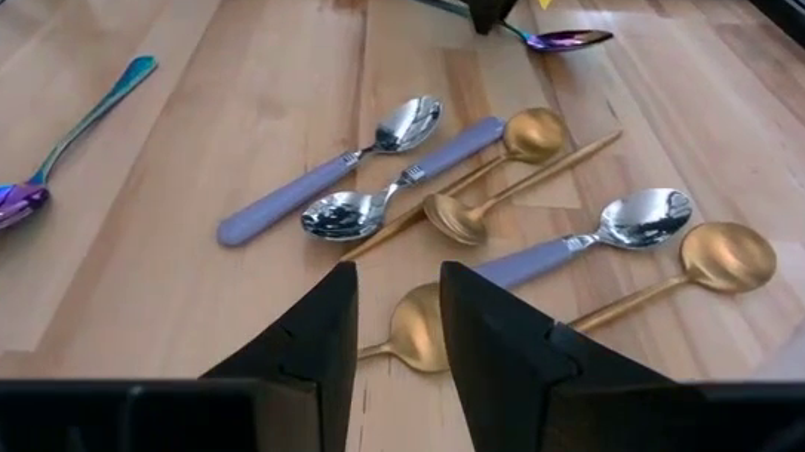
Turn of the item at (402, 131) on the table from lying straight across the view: 46°
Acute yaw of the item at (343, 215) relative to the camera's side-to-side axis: 42°
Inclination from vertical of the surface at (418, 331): 58°
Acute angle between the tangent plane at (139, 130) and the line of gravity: 90°
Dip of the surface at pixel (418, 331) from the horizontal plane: 32°
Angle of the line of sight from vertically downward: 40°
